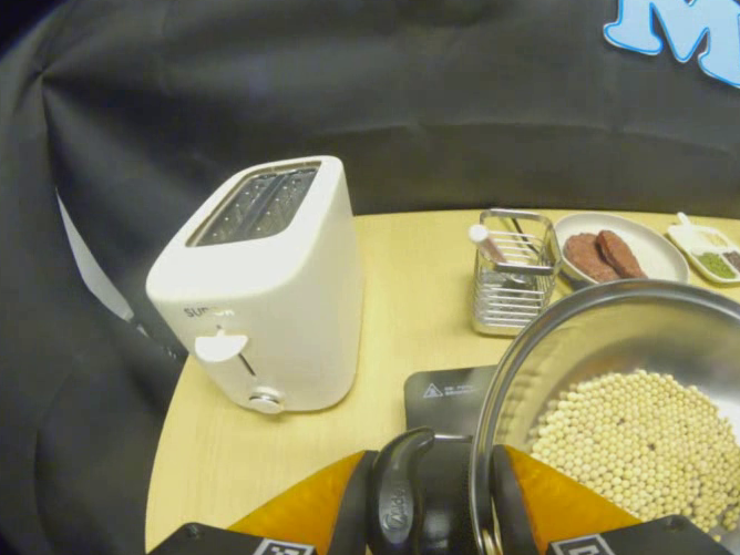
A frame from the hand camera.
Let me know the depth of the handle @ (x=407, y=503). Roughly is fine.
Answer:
10 centimetres
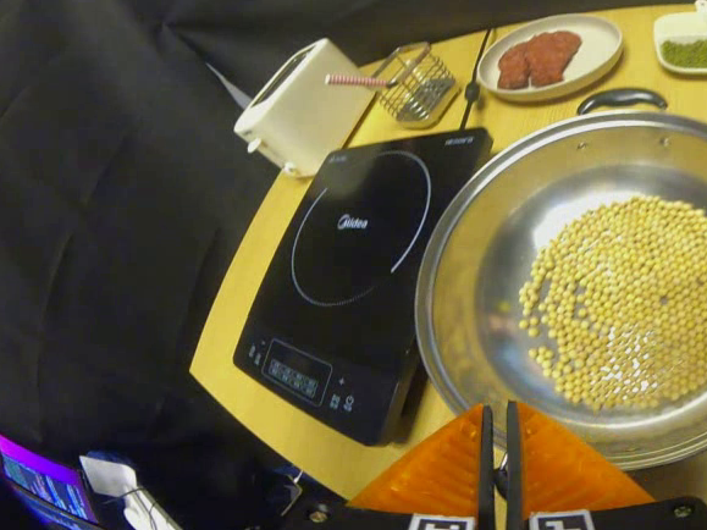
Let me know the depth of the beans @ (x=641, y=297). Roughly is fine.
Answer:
21 centimetres
